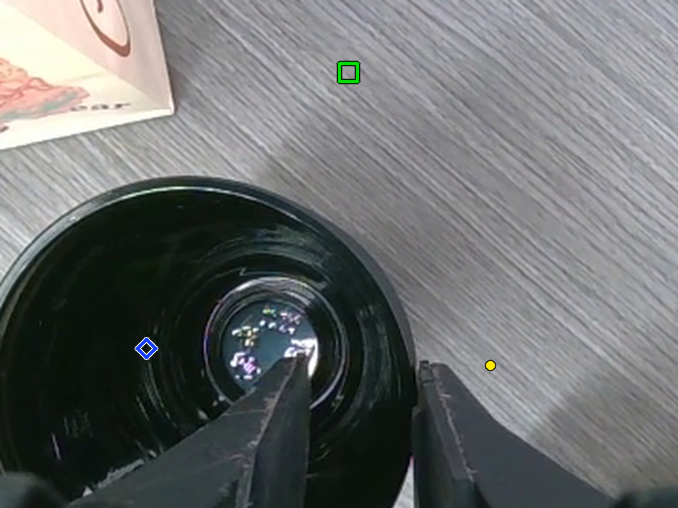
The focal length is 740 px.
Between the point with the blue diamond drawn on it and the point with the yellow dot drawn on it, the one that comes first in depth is the point with the blue diamond drawn on it.
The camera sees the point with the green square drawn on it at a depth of 27.1 cm.
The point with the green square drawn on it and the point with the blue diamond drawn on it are 13.0 cm apart.
